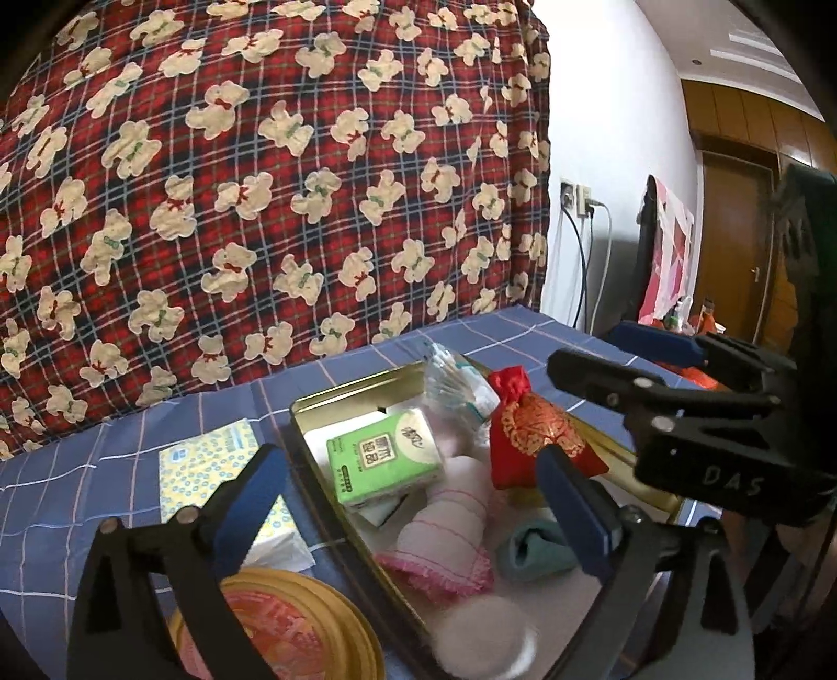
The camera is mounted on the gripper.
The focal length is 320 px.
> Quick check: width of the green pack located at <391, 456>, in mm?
approx. 66mm
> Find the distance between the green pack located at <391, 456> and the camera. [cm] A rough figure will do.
approx. 19cm
